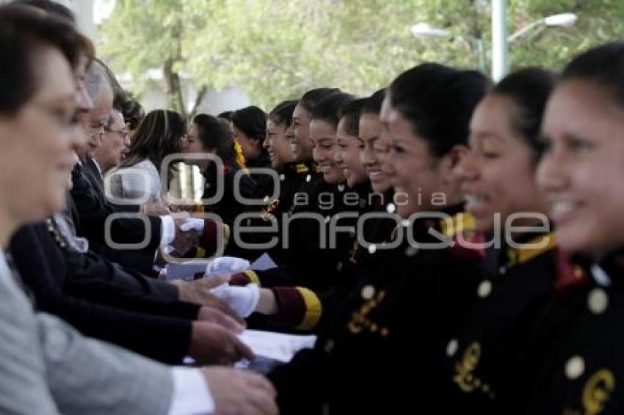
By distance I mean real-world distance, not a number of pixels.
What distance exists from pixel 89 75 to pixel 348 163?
1.06 meters

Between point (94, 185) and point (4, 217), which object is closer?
point (4, 217)

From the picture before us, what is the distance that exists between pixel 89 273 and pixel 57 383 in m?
1.18

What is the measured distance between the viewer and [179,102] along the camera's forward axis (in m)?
20.4

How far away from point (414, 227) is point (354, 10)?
17.5 metres

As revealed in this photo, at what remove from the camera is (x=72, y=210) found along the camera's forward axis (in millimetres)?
3559

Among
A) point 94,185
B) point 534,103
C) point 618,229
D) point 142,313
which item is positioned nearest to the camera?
point 618,229

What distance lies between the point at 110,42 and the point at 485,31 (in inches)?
283

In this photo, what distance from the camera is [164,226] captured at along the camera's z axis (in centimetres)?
464

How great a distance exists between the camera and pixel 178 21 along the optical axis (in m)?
20.2

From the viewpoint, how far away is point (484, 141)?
6.90 feet

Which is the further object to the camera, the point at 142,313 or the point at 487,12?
the point at 487,12

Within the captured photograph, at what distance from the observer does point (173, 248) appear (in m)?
4.99

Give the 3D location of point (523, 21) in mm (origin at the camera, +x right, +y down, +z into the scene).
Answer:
(3974, -3492, 19203)

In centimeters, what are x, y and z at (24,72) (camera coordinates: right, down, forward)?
(-48, -23, 172)

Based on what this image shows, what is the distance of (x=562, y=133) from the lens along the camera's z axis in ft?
5.68

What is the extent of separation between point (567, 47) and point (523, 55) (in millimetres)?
783

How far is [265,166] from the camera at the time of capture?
7379mm

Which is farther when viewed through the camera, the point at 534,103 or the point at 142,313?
the point at 142,313

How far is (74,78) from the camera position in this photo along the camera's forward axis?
1.96m

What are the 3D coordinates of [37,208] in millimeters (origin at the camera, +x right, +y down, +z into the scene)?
(-468, 2, 1748)

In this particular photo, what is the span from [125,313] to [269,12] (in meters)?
17.4

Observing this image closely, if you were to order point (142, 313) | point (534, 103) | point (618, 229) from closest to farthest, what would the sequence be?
point (618, 229)
point (534, 103)
point (142, 313)
